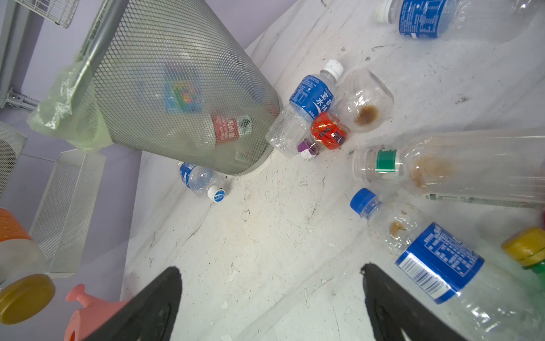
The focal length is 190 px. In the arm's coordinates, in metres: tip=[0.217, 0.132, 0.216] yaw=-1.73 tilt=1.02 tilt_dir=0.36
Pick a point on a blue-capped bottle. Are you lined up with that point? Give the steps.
Blue-capped bottle: pixel (483, 296)
Spot straight below the gripper: (367, 254)
Error right in the picture ≈ 0.091 m
Error up in the picture ≈ -0.024 m
Picture right, in the arm's axes = (cos(yaw), sin(yaw)) = (cos(-1.73), sin(-1.73)) = (-0.159, -0.987)
Picture up, in the arm's axes = (-sin(yaw), cos(yaw)) = (0.987, -0.159)
Move = error right × picture right + error up × picture up = 0.091 × (-0.159, -0.987) + (-0.024) × (0.987, -0.159) = (-0.038, -0.086) m
Goal = tip + move = (0.217, 0.132) + (-0.038, -0.086) = (0.179, 0.046) m
Distance to move = √((-0.038)² + (-0.086)²) = 0.094 m
Lined up (within 0.02 m)? 0.094 ≥ 0.02, so no
